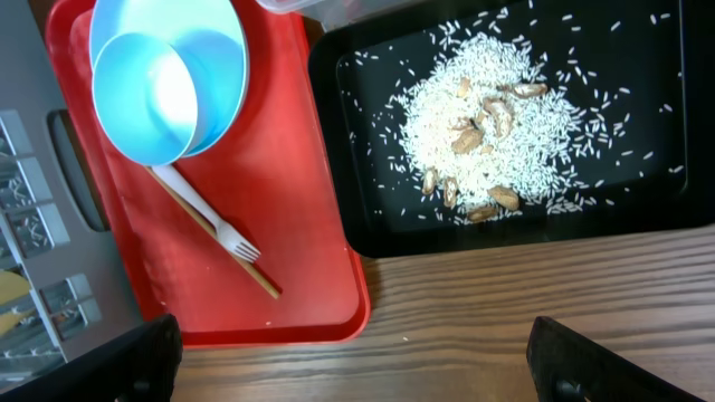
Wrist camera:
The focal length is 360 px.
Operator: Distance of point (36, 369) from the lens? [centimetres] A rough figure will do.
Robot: approx. 49 cm
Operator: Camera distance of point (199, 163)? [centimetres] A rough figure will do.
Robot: approx. 39 cm
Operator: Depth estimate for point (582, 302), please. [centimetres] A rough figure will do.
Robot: approx. 31 cm
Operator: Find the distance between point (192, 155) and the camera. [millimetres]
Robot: approx. 366 mm
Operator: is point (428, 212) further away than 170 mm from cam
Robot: yes
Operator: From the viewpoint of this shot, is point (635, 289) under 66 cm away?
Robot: yes
